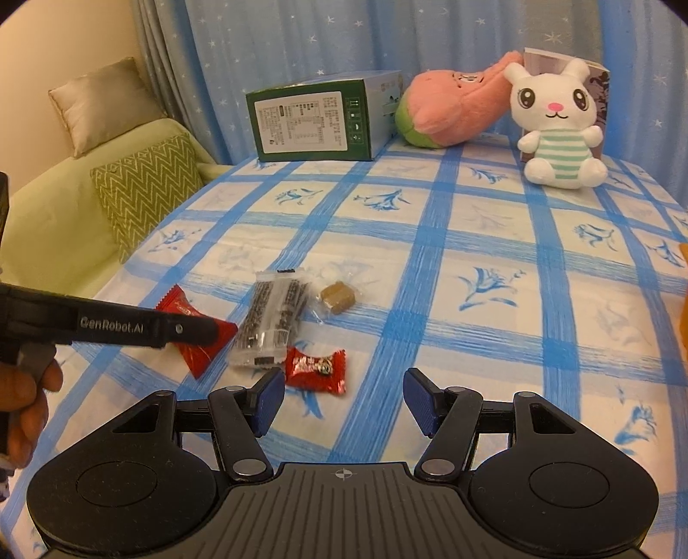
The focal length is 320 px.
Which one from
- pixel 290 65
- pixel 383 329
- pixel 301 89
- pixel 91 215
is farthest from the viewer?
pixel 91 215

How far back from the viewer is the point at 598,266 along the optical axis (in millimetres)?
234

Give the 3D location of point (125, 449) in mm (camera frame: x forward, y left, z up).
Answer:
(54, 49, -34)

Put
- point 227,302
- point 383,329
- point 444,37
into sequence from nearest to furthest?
point 383,329 < point 227,302 < point 444,37

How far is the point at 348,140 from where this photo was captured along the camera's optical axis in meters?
0.44

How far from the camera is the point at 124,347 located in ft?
0.79

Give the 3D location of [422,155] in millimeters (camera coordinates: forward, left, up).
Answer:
(453, -122, 220)

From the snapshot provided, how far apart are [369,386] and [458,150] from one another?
425 millimetres

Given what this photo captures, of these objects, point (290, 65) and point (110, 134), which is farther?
point (110, 134)

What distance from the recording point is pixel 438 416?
0.09 meters

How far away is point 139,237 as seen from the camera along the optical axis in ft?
3.10

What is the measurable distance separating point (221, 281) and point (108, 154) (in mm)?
1080

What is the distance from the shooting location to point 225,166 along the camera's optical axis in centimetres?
111.0

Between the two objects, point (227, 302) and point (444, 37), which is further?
point (444, 37)

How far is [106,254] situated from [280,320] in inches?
45.97

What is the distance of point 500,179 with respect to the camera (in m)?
0.37

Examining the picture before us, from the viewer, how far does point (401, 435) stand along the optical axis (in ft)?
0.55

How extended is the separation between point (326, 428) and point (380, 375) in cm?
4.9

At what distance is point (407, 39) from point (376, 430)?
2.665 ft

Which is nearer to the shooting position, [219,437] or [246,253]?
[219,437]

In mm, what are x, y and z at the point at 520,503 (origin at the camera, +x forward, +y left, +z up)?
(42, -32, -37)

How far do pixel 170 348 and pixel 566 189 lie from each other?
0.49 meters

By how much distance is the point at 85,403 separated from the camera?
0.645 feet
